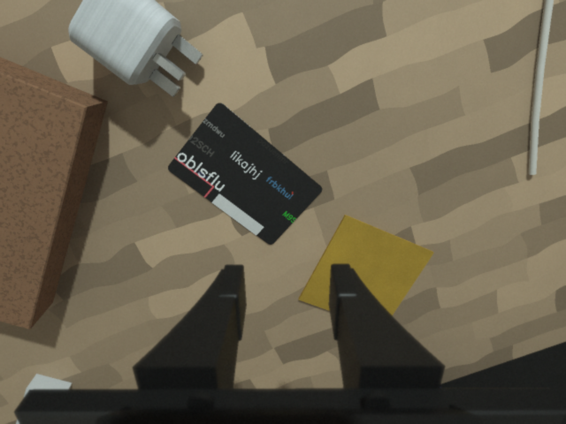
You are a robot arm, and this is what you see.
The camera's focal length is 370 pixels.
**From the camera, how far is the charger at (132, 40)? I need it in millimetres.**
174

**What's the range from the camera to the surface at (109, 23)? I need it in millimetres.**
171

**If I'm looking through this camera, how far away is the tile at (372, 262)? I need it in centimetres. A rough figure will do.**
27

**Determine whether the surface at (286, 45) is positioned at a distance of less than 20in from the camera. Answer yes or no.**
Yes.

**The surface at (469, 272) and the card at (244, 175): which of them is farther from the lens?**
surface at (469, 272)

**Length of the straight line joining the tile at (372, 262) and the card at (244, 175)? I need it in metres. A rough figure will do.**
0.11

